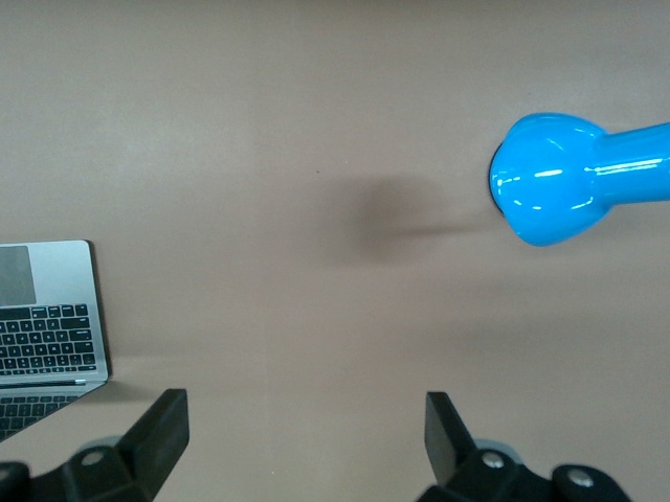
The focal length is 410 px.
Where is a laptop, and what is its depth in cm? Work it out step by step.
Location: (54, 361)
Opposite edges: (54, 242), (54, 410)
Size in pixels = 410 − 242 = 168 px
Physical size ≈ 22.7 cm
Distance from the camera = focal length × physical size ÷ size in pixels = 410 × 22.7 ÷ 168 = 55.4 cm
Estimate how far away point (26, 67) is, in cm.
53.5
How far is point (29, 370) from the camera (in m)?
0.588
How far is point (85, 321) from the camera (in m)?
0.579
